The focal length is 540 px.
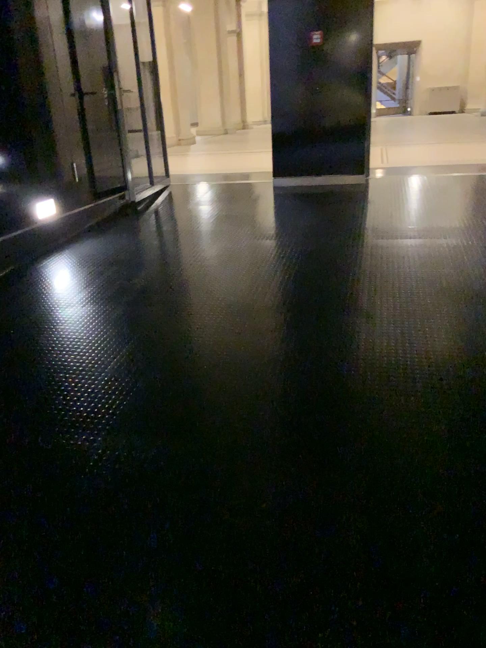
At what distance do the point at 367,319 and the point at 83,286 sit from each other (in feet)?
6.21

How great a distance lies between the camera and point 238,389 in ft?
7.64

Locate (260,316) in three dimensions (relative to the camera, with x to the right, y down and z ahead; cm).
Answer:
(10, 0, 298)

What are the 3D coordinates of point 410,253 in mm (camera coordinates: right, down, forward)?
(1174, -445, 3760)

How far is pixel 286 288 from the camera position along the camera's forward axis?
3.32 metres

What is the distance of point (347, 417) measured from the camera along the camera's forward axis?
2.09m

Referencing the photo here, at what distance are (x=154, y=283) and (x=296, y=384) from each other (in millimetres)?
1593

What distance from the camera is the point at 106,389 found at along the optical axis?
241 centimetres

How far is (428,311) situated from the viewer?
9.60ft

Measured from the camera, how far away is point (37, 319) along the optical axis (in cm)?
312

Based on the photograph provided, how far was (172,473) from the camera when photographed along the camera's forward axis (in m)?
1.88

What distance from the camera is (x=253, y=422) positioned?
2.11 m

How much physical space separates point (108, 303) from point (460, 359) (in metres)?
2.03

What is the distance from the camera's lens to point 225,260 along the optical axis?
3.89 metres

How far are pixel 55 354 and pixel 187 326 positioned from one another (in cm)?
69

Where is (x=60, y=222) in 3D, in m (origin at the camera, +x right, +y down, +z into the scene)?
(-1.54, -0.80, 4.56)
